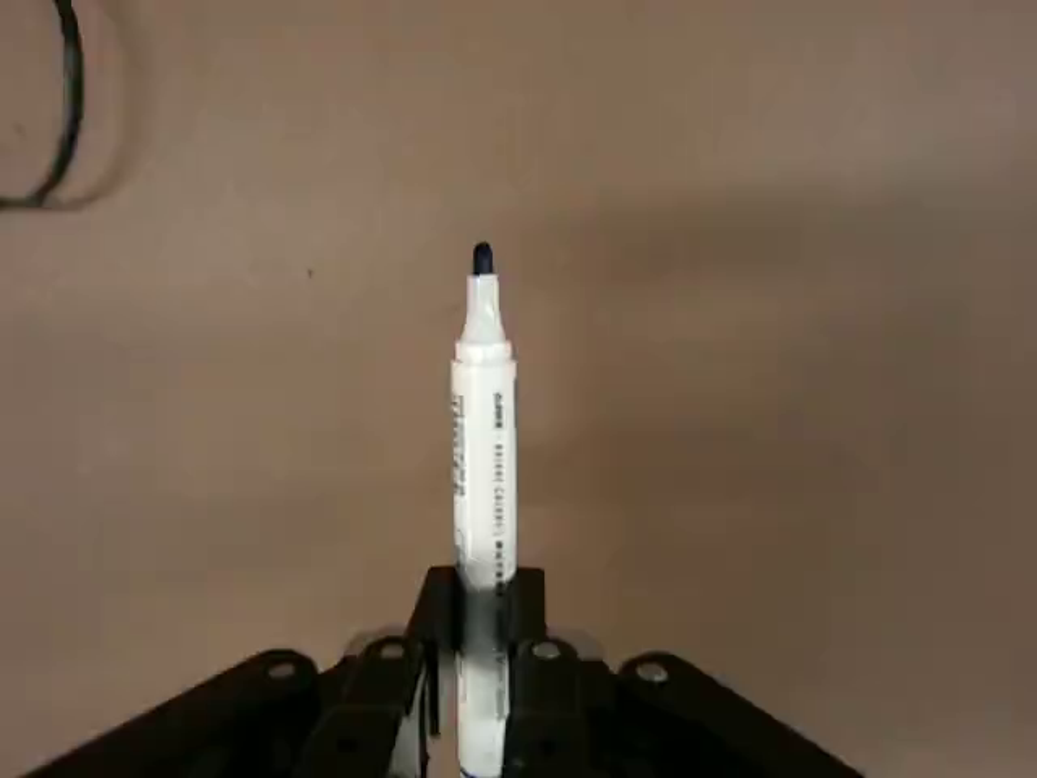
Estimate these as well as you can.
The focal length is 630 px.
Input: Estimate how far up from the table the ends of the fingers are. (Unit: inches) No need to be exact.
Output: 4
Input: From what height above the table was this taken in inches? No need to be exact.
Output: 9
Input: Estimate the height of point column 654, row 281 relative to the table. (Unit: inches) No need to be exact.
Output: 0
